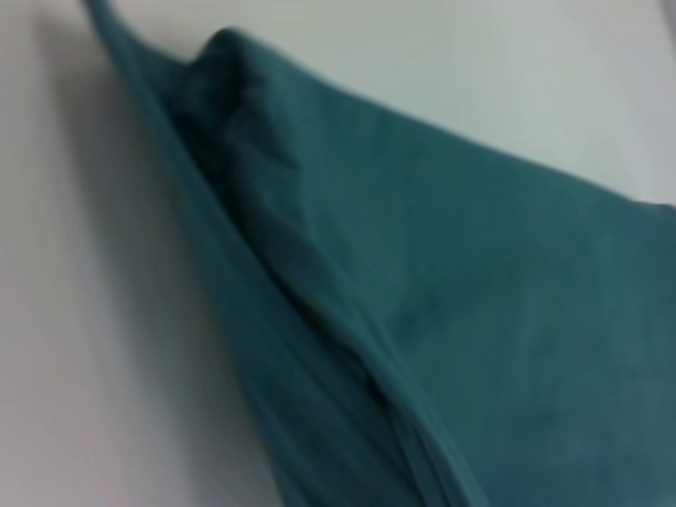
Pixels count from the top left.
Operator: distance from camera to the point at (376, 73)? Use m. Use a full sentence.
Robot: The z-distance from the camera to the point at (376, 73) is 0.373 meters.
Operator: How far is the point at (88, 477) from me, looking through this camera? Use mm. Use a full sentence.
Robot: The point at (88, 477) is at a depth of 196 millimeters.
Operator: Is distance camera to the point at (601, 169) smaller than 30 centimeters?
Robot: No.
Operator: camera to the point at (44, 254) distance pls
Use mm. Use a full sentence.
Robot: The point at (44, 254) sits 208 millimeters from the camera.
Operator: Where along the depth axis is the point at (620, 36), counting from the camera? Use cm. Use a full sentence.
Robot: The point at (620, 36) sits 75.9 centimeters from the camera.
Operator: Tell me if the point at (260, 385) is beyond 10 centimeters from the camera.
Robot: Yes.
